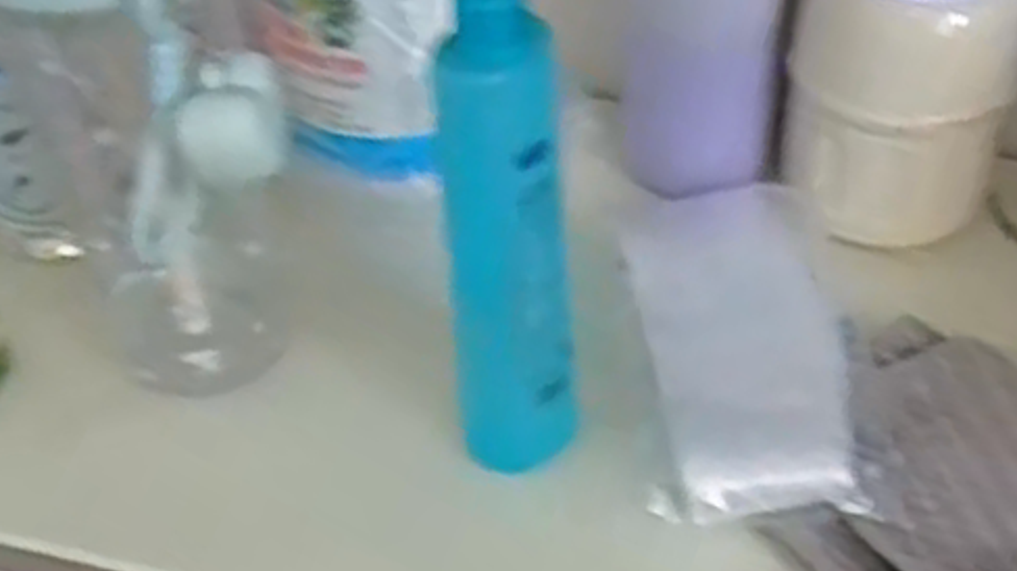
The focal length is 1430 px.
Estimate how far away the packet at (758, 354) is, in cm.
56.0
